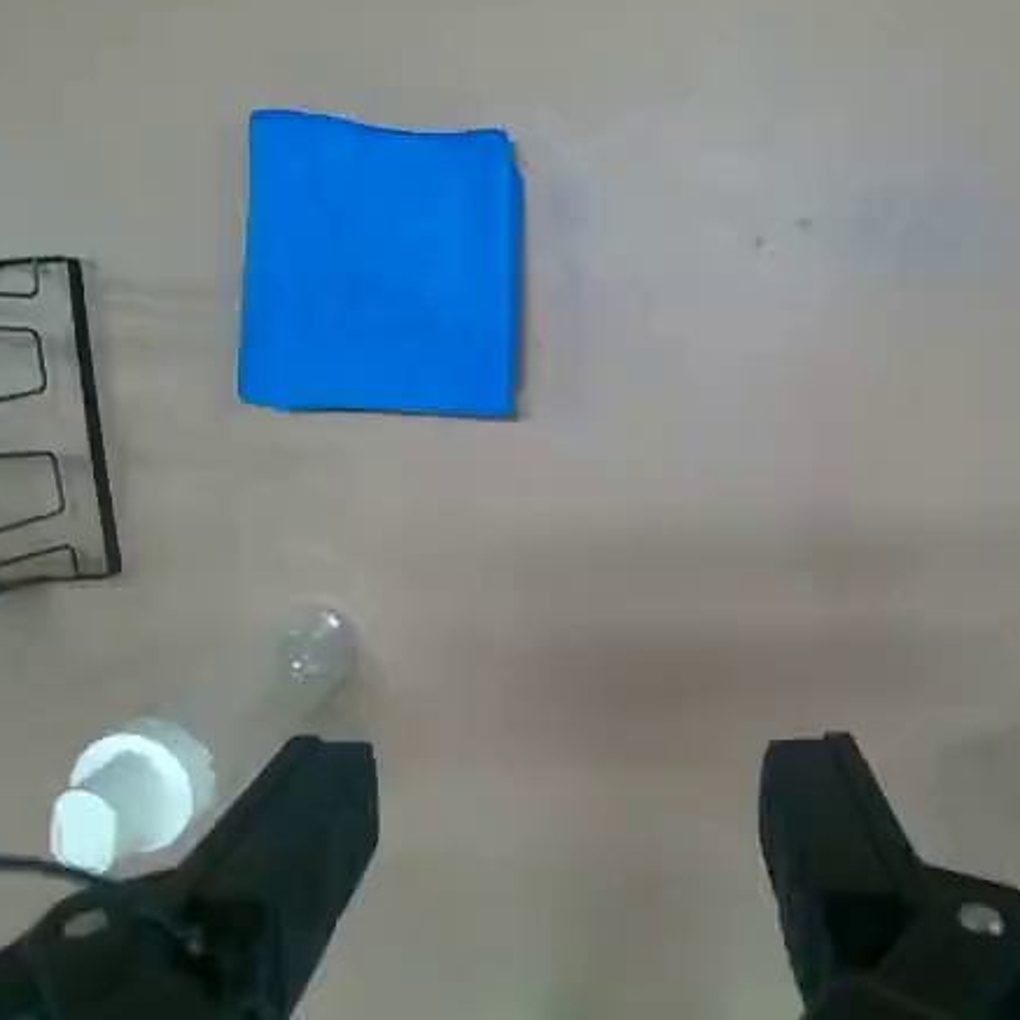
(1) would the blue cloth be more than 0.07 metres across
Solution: Yes.
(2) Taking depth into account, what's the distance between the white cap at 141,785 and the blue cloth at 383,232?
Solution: 0.347 metres.
